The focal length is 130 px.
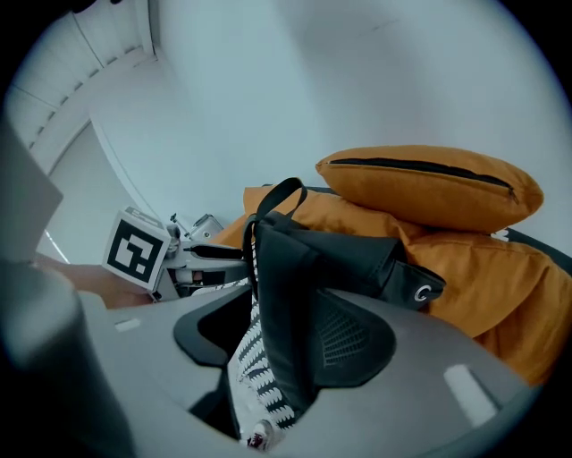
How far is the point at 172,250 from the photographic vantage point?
0.485ft

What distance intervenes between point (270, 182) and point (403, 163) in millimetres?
734

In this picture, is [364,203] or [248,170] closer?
[364,203]

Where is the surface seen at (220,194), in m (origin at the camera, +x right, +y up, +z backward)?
(-0.796, 0.378, -1.556)

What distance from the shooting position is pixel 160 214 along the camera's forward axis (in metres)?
1.262

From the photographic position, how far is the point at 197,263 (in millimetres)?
159

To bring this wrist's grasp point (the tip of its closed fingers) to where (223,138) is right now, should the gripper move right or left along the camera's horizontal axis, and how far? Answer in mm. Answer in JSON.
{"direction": "left", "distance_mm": 444}

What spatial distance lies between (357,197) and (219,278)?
0.842ft

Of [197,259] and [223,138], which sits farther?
[223,138]

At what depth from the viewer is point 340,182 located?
22.4 cm

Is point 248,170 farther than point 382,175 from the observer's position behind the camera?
Yes

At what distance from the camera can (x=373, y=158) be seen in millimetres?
168

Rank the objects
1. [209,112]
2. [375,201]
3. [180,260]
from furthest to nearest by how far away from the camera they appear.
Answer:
[209,112] > [375,201] > [180,260]

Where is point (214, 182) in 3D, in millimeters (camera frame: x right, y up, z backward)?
(-836, 511, -1453)

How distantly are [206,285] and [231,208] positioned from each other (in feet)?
5.393

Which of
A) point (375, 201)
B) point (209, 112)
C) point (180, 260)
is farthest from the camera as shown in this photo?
point (209, 112)

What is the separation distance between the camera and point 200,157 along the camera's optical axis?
1.309 metres

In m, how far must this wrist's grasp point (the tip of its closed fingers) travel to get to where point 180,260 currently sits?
0.135

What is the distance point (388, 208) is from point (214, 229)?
1606mm

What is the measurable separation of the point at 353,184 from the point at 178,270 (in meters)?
0.287

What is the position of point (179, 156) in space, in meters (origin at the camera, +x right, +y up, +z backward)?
(-1.182, 0.764, -1.189)

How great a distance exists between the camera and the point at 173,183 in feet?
4.105

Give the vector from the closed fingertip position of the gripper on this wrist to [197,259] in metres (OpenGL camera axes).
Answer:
(-0.114, 0.005, -0.058)

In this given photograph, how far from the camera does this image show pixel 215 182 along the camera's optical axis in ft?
4.802

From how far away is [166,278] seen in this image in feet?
0.404

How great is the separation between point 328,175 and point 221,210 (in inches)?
65.24
